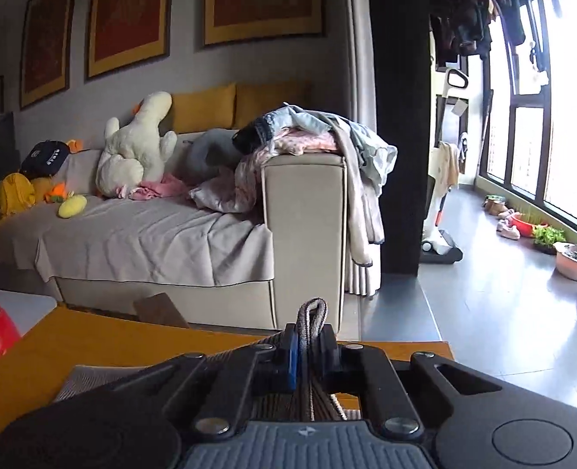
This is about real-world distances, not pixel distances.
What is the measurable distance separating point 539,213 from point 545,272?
896mm

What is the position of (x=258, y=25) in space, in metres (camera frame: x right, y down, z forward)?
(-0.176, -1.126, 1.450)

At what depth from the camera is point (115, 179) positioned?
1441 millimetres

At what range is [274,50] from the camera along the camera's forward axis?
4.888ft

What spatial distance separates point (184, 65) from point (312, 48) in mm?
718

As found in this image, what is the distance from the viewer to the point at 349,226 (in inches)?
39.11

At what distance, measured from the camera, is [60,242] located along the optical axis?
110.4 cm

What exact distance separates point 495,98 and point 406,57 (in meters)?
2.723

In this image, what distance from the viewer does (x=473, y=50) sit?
1.933 m

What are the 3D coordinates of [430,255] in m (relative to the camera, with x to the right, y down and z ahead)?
(0.764, 0.106, 1.613)

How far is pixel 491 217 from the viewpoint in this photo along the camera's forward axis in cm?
241.0

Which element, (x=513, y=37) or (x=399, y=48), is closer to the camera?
(x=399, y=48)

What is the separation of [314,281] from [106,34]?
2039 mm

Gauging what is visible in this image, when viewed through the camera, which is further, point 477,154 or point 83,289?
point 477,154

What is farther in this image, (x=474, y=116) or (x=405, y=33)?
(x=474, y=116)

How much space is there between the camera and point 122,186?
4.655ft

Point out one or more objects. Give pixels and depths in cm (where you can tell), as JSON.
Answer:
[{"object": "striped garment", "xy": [312, 313]}, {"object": "beige sofa", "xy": [152, 239], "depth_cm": 100.4}]

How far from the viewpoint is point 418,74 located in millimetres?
1138
